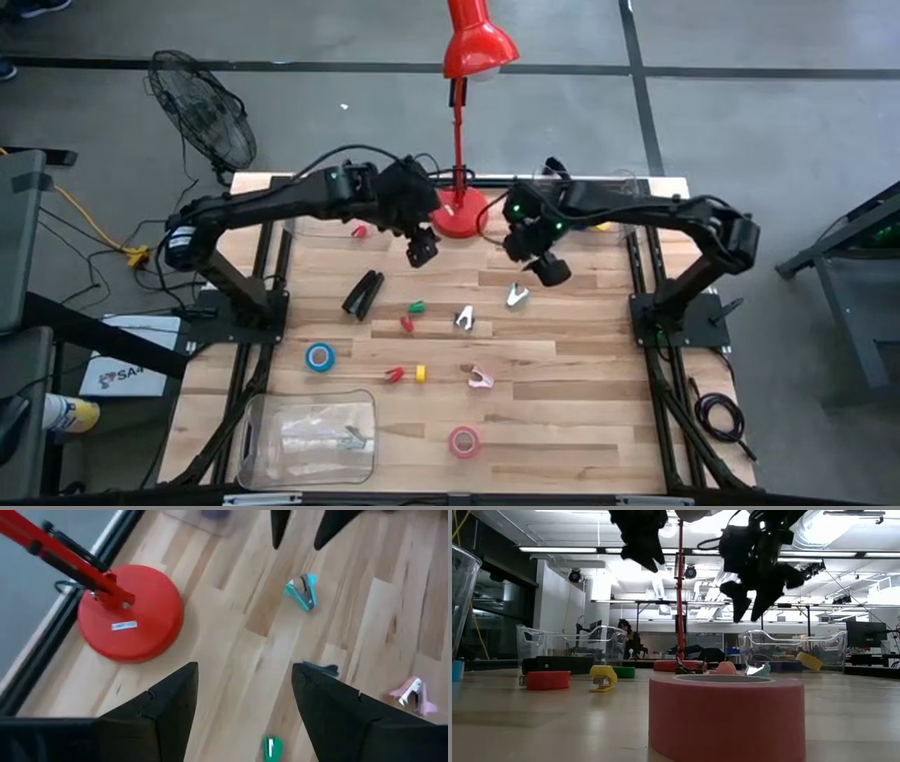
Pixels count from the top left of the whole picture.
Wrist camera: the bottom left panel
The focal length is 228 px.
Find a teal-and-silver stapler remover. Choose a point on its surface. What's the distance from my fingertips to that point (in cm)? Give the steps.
Where the fingertips would meet: pixel (246, 677), depth ≈ 11.0 cm
Teal-and-silver stapler remover: pixel (301, 590), depth ≈ 37.2 cm
Forward = object depth - fingertip depth = 37.2 - 11.0 = 26.2 cm
Right of the fingertips ≈ 11.6 cm
Down from the fingertips ≈ -9.8 cm
Straight-line distance = √(forward² + right² + down²) = √(26.2² + 11.6² + (-9.8)²) = 30.3 cm
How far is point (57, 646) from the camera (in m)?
0.324
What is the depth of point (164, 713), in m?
0.063
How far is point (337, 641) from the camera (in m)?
0.352
